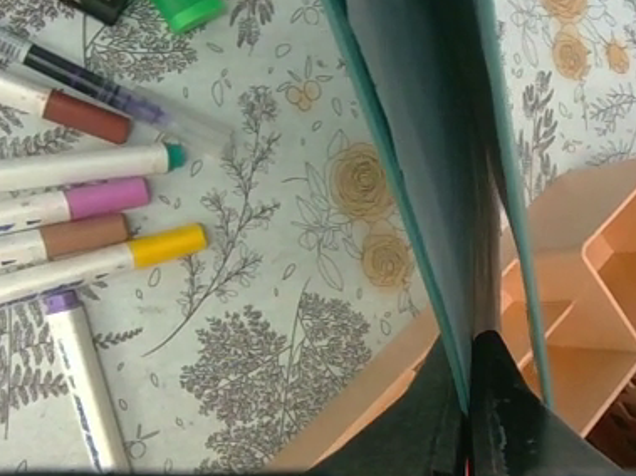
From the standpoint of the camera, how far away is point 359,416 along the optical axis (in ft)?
1.032

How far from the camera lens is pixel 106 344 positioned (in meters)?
0.324

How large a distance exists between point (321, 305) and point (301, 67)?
0.115 metres

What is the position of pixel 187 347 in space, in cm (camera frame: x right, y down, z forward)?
(-5.5, 4.8, 33.4)

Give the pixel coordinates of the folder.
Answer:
(401, 49)

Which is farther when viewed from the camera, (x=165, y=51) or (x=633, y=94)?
(x=633, y=94)

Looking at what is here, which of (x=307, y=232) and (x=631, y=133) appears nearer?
(x=307, y=232)

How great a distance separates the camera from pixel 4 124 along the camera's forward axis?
0.318 m

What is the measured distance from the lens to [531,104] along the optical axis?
40.9 cm

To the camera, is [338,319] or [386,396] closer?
[386,396]

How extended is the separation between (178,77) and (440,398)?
268 mm

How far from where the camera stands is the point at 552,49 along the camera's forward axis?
41.7 centimetres

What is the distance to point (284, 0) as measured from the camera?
0.361 metres

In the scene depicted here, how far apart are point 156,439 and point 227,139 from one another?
0.440ft

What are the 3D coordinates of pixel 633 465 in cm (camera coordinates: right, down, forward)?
(18.7, 13.7, 40.4)

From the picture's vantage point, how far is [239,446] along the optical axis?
0.338 metres

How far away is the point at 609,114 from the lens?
430 mm
